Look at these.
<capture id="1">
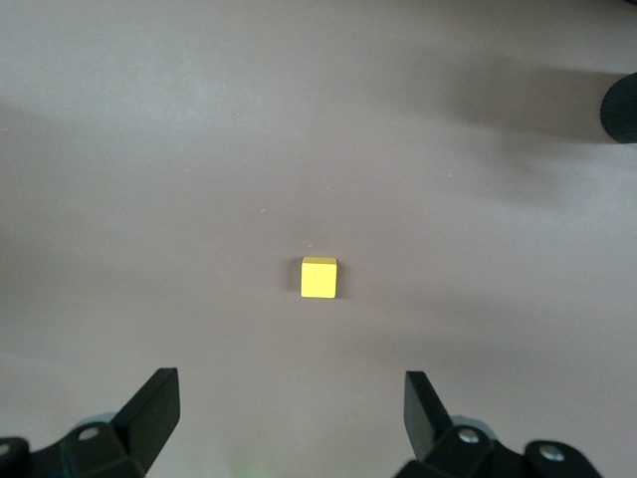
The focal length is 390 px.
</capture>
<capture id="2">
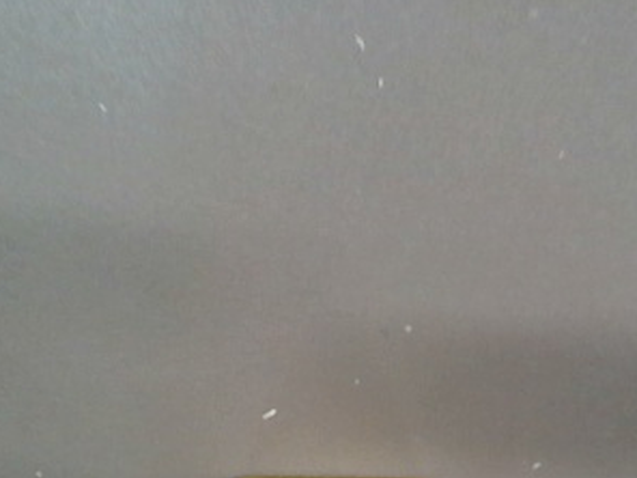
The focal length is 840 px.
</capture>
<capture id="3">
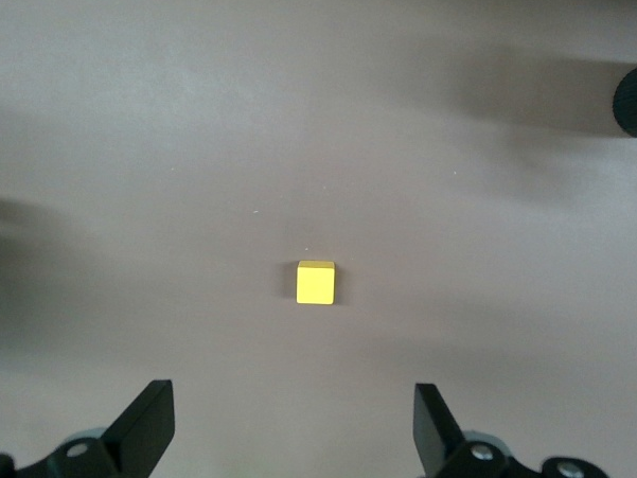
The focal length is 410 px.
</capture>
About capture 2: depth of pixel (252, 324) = 209 mm
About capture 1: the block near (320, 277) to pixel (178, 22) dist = 420 mm
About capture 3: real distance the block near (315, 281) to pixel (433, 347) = 216 mm
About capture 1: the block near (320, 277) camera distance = 552 mm
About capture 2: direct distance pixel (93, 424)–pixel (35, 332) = 28 mm
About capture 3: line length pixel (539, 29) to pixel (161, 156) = 543 mm
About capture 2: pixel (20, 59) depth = 211 mm
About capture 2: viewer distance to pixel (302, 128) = 203 mm
